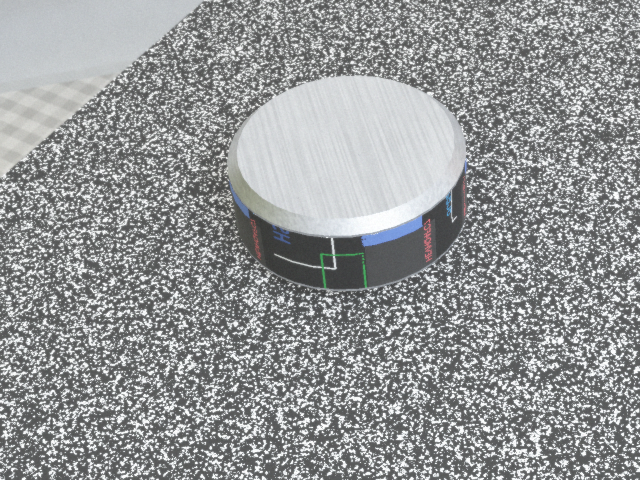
camera depth of the can at column 349, row 183:
48.4 centimetres.
pixel column 376, row 101 depth from viewpoint:
51.5 centimetres.
distance camera to pixel column 583, row 165:
53.2 centimetres.
range to pixel column 446, row 74:
57.9 centimetres.
pixel column 399, row 397–pixel column 374, row 287 distance:
4.6 centimetres.
depth reading for pixel column 393, row 91:
51.8 centimetres.
